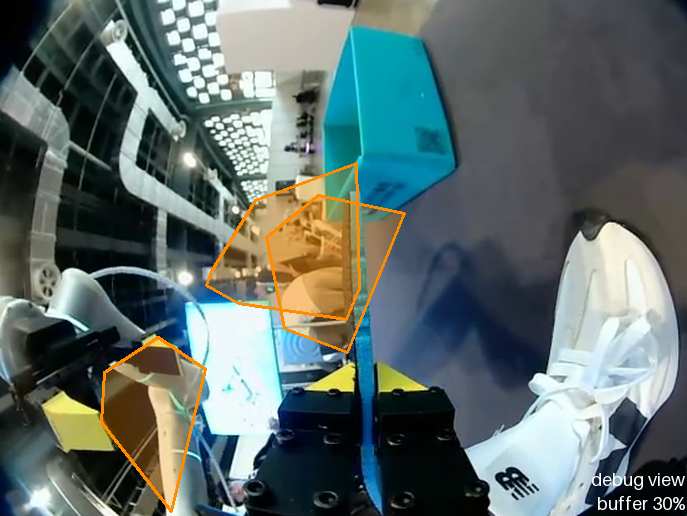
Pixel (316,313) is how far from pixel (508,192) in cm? 234.9 cm
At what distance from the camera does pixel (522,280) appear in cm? 23.1 cm
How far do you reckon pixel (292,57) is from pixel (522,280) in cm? 640.6 cm
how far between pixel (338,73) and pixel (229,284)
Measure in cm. 750.0 cm
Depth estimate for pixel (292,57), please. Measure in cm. 454.3 cm
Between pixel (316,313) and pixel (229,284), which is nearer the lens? pixel (316,313)
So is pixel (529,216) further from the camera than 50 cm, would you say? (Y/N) N
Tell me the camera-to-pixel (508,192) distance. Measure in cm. 24.2 cm
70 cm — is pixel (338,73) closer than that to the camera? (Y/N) Y
